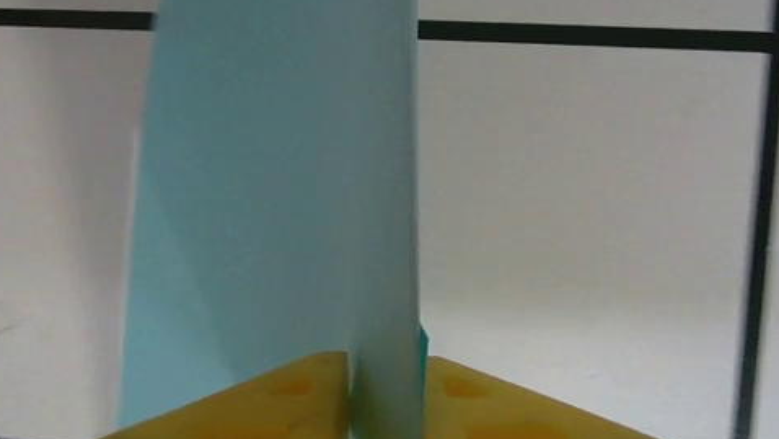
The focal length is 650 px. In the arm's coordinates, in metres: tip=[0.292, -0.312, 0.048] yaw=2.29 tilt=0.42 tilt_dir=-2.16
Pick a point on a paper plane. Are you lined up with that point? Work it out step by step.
Paper plane: pixel (281, 82)
Where the gripper would land: (395, 305)
Error right in the image: about -0.024 m
Error up in the image: about 0.047 m
Image right, in the arm's axes = (cos(yaw), sin(yaw)) = (cos(2.29), sin(2.29)) = (-0.659, 0.752)
Image up, in the arm's axes = (-sin(yaw), cos(yaw)) = (-0.752, -0.659)
Move = error right * image right + error up * image up = -0.024 * (-0.659, 0.752) + 0.047 * (-0.752, -0.659) = (-0.020, -0.049) m
Goal = tip + move = (0.292, -0.312) + (-0.020, -0.049) = (0.272, -0.361) m
Length of the move = sqrt((-0.020)^2 + (-0.049)^2) = 0.053 m
Lined up (within 0.02 m)? 0.053 >= 0.02, so no
